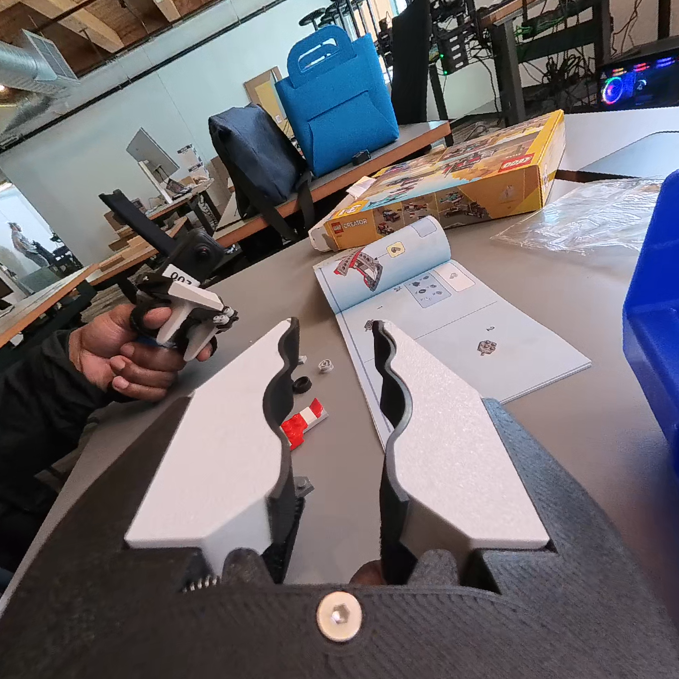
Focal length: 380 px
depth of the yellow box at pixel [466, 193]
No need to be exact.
Approximately 414mm
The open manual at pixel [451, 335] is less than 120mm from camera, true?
No
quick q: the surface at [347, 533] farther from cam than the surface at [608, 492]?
Yes
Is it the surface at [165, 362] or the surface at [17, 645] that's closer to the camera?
The surface at [17, 645]
